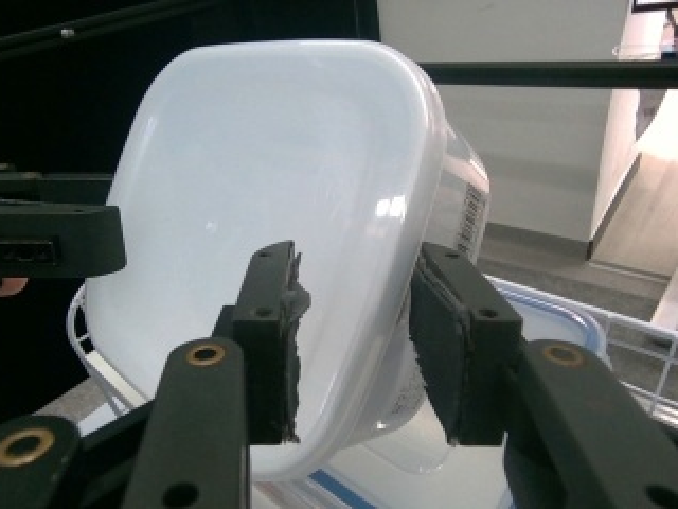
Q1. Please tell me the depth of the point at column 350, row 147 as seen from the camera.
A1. Around 13.6 cm

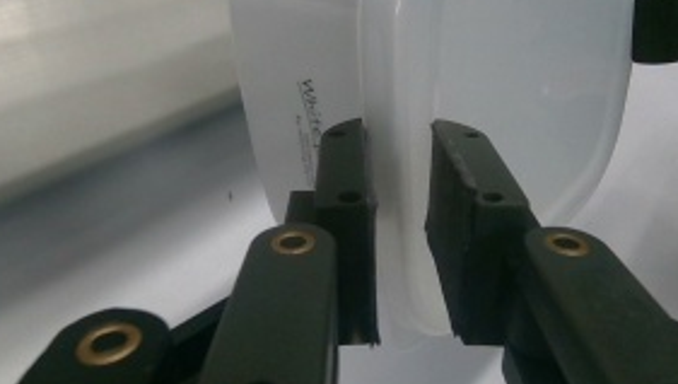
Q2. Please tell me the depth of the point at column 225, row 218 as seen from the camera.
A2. Around 22.6 cm

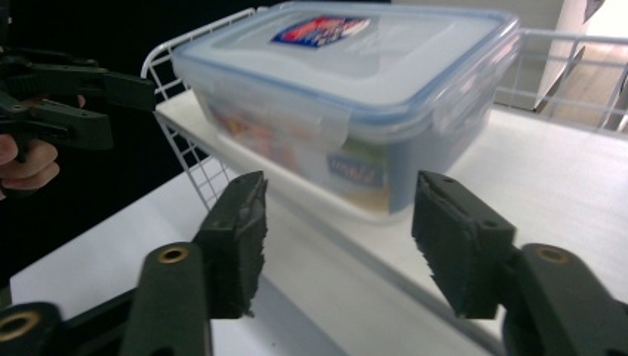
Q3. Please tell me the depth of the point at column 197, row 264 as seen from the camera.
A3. Around 6.4 cm

